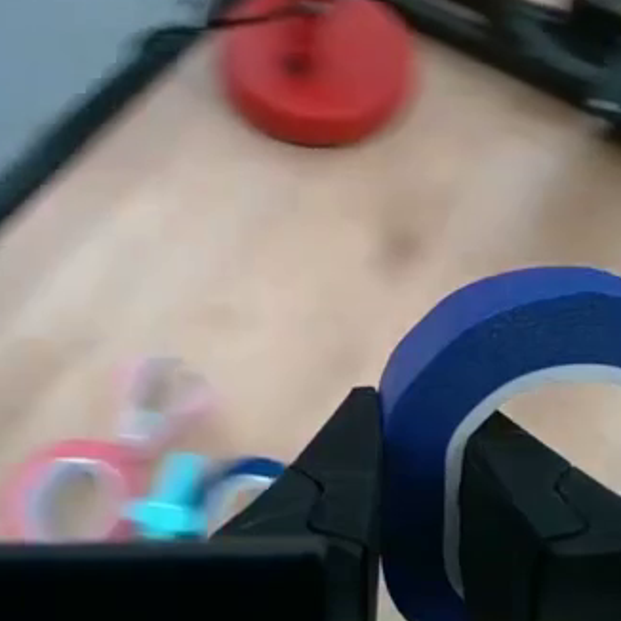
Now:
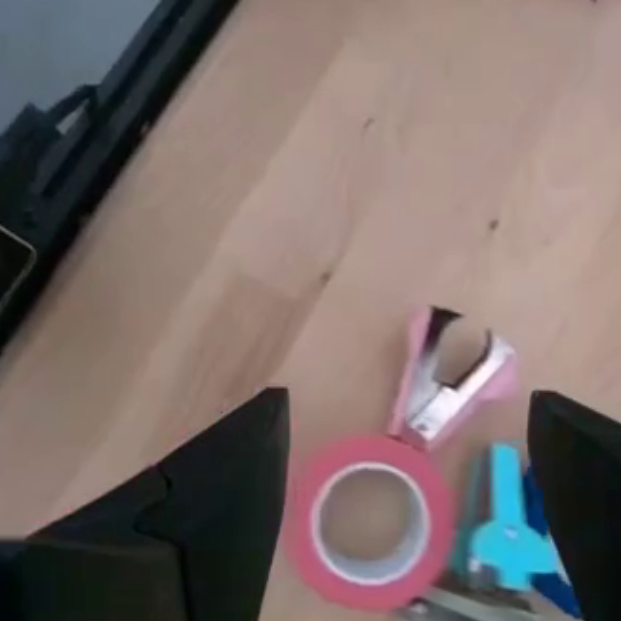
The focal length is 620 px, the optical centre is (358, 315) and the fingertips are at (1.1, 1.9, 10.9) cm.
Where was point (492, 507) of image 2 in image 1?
[152, 490]
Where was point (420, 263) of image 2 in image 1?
[158, 333]
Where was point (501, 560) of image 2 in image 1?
[149, 521]
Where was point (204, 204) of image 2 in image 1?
[3, 294]
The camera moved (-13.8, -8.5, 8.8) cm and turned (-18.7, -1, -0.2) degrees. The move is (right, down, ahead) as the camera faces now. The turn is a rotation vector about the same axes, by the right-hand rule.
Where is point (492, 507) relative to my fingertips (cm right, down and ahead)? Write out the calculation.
In image 1: (152, 490)
Lens distortion: small
Corrected for the turn = (152, 490) rotated by (18.7, 1, 0.2) degrees = (171, 282)
Disparity in x = 171 - 492 = -321 px
Pixels from centre = 171 - 358 = -187 px
Depth = (focal length · move right - pixels from centre · move ahead) / disparity = (620 · (-13.8) - (-187) · 8.8) / (-321) = (-8556 - (-1645.6)) / (-321) = -6910.4 / (-321) = 21.5 cm
Right of the camera = (x - centre x) · depth / focal length = (492 - 358) · 21.5 / 620 = 4.6 cm
Down from the camera = (y - centre y) · depth / focal length = (507 - 315) · 21.5 / 620 = 6.7 cm
From the fingertips = (right, down, depth) - fingertips = (4.6, 6.7, 21.5) - (1.1, 1.9, 10.9) = (3.5, 4.8, 10.6) cm
Is that point where the fingertips would close? no
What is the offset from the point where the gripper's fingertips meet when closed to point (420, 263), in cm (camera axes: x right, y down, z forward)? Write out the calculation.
In image 1: (158, 333)
Lens distortion: small
Corrected for the turn = (158, 333) rotated by (18.7, 1, 0.2) degrees = (161, 125)
Disparity in x = 161 - 420 = -259 px
Pixels from centre = 161 - 358 = -197 px
Depth = (focal length · move right - pixels from centre · move ahead) / disparity = (620 · (-13.8) - (-197) · 8.8) / (-259) = (-8556 - (-1733.6)) / (-259) = -6822.4 / (-259) = 26.3 cm
Right of the camera = (x - centre x) · depth / focal length = (420 - 358) · 26.3 / 620 = 2.6 cm
Down from the camera = (y - centre y) · depth / focal length = (263 - 315) · 26.3 / 620 = -2.2 cm
From the fingertips = (right, down, depth) - fingertips = (2.6, -2.2, 26.3) - (1.1, 1.9, 10.9) = (1.5, -4.1, 15.4) cm
Is that point where the fingertips would close? no
